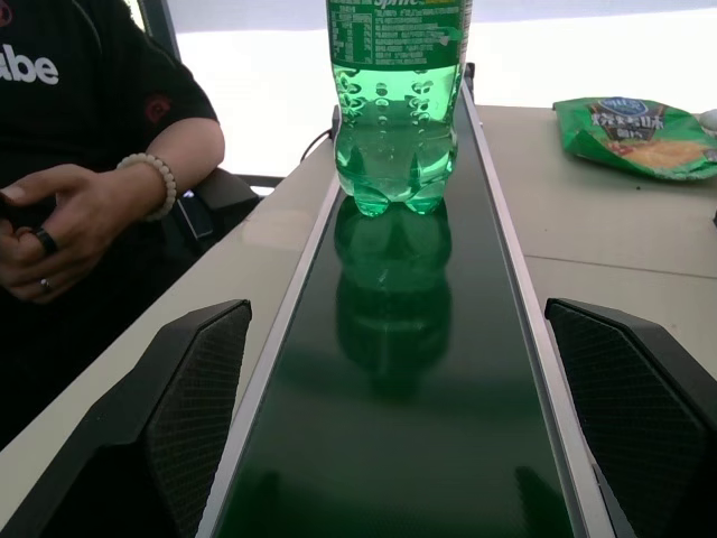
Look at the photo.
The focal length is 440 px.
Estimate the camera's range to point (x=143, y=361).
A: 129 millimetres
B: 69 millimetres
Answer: B
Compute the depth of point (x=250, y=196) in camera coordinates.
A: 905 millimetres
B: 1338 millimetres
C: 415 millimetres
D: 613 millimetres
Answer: D
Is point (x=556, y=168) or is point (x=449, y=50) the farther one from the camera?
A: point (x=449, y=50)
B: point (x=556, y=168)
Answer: B
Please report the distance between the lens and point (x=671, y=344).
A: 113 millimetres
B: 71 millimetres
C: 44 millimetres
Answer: B
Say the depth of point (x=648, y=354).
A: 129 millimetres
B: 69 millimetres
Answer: B
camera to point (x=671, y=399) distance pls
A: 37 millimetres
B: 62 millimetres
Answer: B
